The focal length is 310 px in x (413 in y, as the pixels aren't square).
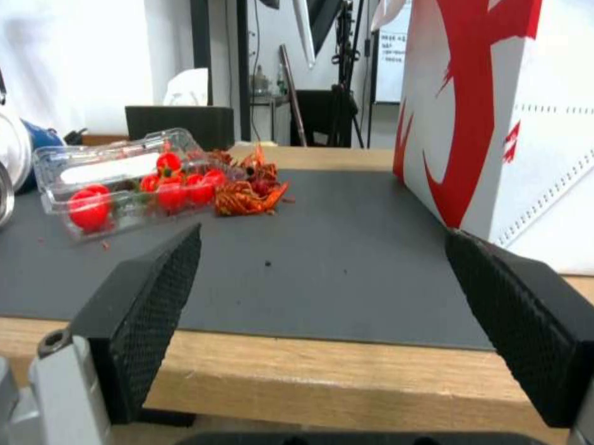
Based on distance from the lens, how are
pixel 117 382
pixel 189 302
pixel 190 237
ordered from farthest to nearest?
pixel 189 302 → pixel 190 237 → pixel 117 382

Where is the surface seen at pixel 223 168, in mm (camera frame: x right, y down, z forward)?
(-103, -56, 422)

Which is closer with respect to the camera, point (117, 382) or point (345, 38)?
point (117, 382)

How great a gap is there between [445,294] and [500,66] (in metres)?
0.133

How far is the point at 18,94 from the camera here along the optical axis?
0.818 m

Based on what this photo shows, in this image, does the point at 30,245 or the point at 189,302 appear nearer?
the point at 189,302

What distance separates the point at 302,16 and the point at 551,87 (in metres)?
1.120

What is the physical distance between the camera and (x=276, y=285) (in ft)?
0.752

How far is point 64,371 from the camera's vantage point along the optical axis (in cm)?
6.2

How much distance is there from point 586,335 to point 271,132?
184.7 centimetres

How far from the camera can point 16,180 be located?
39.5cm

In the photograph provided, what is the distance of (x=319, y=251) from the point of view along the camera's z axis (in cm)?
27.5

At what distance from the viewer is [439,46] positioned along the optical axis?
30.3 cm

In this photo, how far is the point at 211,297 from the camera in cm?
21.7

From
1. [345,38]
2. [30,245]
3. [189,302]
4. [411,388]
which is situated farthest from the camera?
[345,38]

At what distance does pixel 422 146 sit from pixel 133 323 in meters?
0.341

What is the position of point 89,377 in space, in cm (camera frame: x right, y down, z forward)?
(-4.6, 2.6, 6.7)

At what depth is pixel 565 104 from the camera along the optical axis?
213 millimetres

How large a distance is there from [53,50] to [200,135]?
0.455 meters

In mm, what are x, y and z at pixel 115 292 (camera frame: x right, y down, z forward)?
(-49, 14, 82)

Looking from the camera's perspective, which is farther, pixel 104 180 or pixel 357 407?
pixel 104 180

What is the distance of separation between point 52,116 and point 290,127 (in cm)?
203.0

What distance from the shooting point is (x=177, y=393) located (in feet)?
0.536
